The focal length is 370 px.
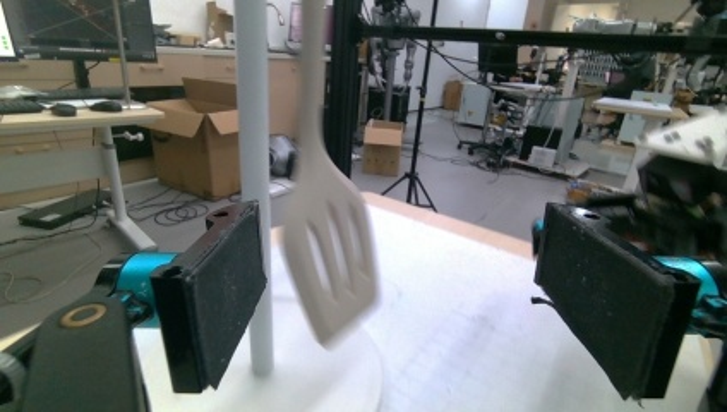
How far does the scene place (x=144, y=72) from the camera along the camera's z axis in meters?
2.175

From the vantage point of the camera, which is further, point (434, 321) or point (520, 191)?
point (520, 191)

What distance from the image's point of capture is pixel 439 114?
5.439 m

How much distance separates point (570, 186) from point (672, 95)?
168.7 centimetres

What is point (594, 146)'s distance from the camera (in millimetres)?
4072

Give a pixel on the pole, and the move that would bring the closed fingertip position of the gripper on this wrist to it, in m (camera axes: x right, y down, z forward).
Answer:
(251, 172), offset (-0.084, -0.029, 0.131)

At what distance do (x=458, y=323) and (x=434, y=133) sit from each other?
4.194 meters

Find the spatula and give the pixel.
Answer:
(331, 258)

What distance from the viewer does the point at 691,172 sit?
25.1cm

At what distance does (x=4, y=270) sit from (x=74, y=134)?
0.683 m

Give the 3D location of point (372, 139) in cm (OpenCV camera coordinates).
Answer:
(6.6, -48.2, 272.2)

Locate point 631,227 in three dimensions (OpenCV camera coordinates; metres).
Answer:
(0.209, 0.017, 0.288)

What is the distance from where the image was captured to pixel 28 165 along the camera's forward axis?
1.467 metres

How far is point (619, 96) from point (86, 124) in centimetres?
410.6

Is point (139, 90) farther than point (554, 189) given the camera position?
No

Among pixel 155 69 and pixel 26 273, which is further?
pixel 155 69

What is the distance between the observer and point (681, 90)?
12.172 feet

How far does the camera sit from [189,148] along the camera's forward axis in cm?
211.0

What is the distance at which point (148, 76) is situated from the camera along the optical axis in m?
2.195
